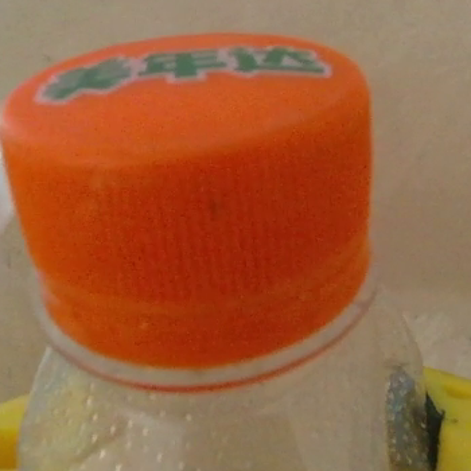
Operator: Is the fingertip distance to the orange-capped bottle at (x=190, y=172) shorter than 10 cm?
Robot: yes
